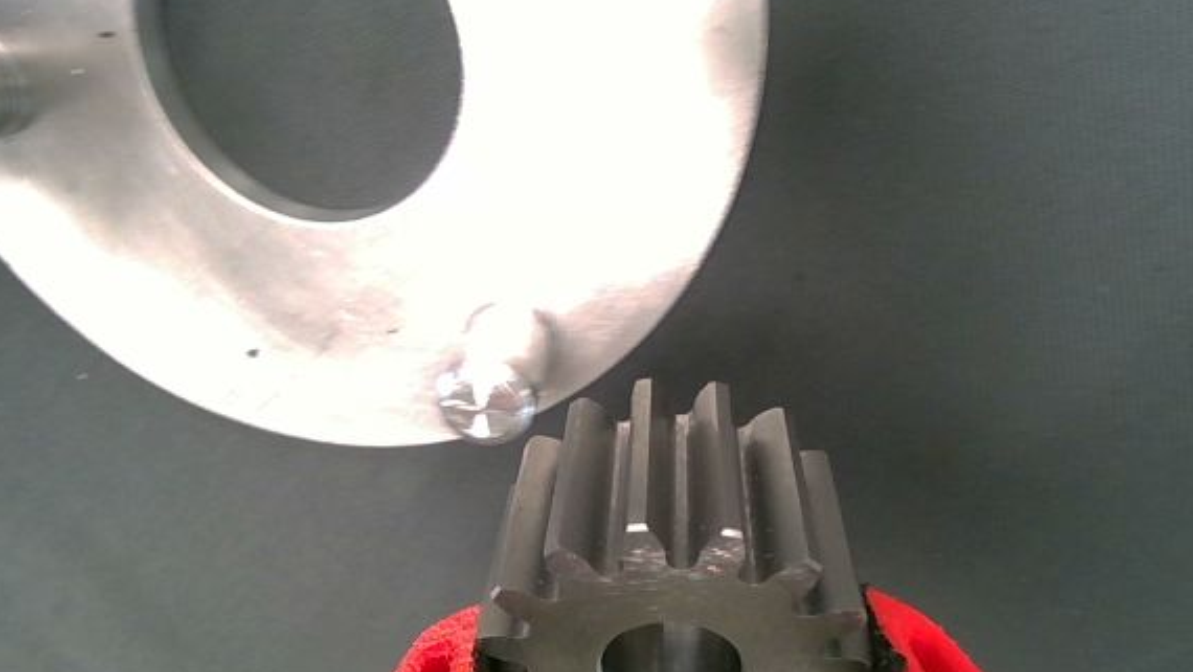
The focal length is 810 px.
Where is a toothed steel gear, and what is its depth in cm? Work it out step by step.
Location: (670, 614)
Endpoints: (492, 575), (852, 575)
Span in pixels = 852 − 492 = 360 px
Actual span ≈ 3.7 cm
Depth = focal length × actual span ÷ span in pixels = 810 × 3.7 ÷ 360 = 8.3 cm
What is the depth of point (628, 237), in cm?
13.3
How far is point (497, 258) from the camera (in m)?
0.137
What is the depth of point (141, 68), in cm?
12.7
